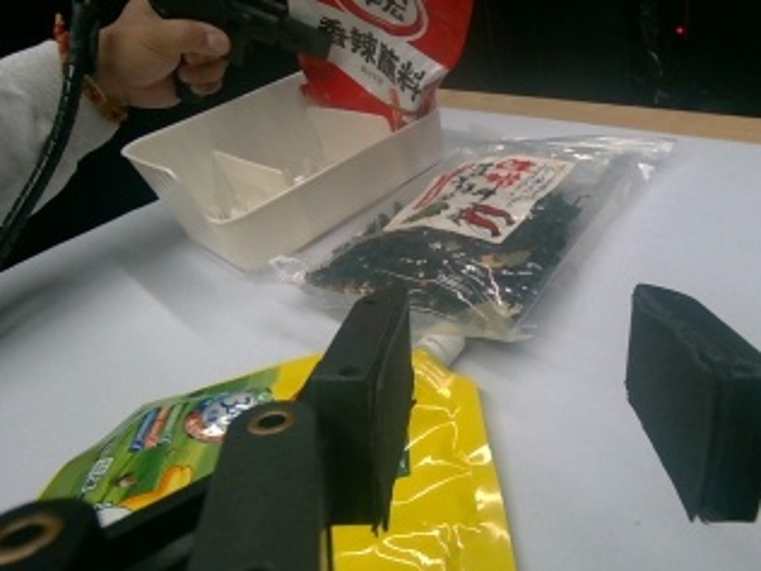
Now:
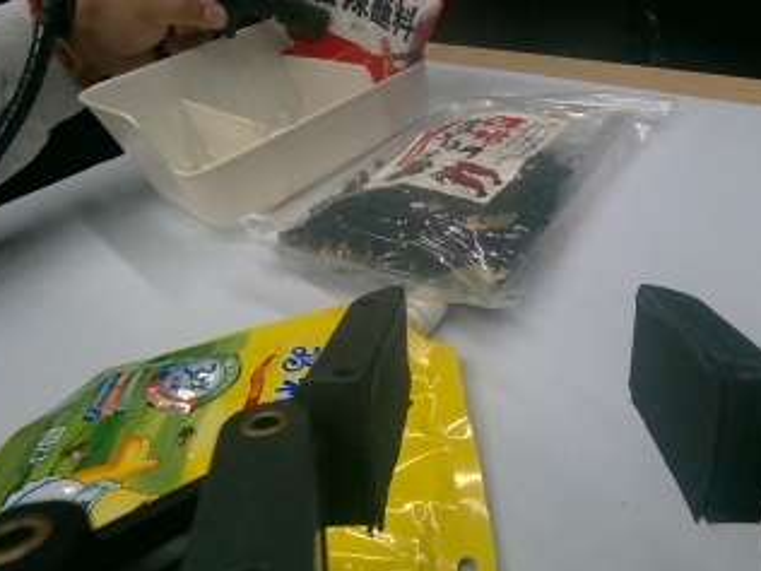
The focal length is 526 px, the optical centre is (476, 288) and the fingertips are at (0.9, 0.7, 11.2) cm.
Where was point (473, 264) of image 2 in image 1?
[489, 300]
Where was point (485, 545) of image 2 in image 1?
[507, 565]
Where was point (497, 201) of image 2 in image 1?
[510, 240]
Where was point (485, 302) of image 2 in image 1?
[501, 336]
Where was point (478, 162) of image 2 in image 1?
[490, 204]
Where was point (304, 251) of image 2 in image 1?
[329, 290]
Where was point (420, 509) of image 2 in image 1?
[445, 531]
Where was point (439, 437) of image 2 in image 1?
[461, 463]
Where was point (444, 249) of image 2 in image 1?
[461, 286]
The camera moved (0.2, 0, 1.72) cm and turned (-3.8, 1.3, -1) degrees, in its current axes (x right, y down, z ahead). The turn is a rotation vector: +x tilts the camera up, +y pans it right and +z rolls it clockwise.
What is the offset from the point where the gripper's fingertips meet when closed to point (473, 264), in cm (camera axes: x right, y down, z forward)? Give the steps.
Same point in image 1: (489, 300)
Lens distortion: small
Without the rotation = (489, 300) rotated by (3.8, -1.3, 1) degrees = (477, 265)
Disparity in x = 477 - 473 = 4 px, too small to triangulate
Estimated depth ≈ 25.7 cm
Right of the camera = (x - centre x) * depth / focal length = (473 - 476) * 25.7 / 526 = -0.1 cm
Down from the camera = (y - centre y) * depth / focal length = (264 - 288) * 25.7 / 526 = -1.2 cm
From the fingertips = (right, down, depth) - fingertips = (-0.1, -1.2, 25.7) - (0.9, 0.7, 11.2) = (-1.0, -1.9, 14.5) cm
Between the fingers? no
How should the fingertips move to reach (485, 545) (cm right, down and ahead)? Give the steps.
Same point in image 1: (507, 565)
Lens distortion: small
Without the rotation = (507, 565) rotated by (3.8, -1.3, 1) degrees = (490, 522)
Disparity in y = 522 - 545 = -23 px
Pixels from centre = 522 - 288 = 234 px
Depth = (focal length * move down - pixels from centre * move ahead) / disparity = (526 * 0 - 234 * 1.72) / (-23) = (0 - 402.48) / (-23) = -402.48 / (-23) = 17.5 cm
Right of the camera = (x - centre x) * depth / focal length = (485 - 476) * 17.5 / 526 = 0.3 cm
Down from the camera = (y - centre y) * depth / focal length = (545 - 288) * 17.5 / 526 = 8.6 cm
From the fingertips = (right, down, depth) - fingertips = (0.3, 8.6, 17.5) - (0.9, 0.7, 11.2) = (-0.6, 7.9, 6.3) cm
Between the fingers? no
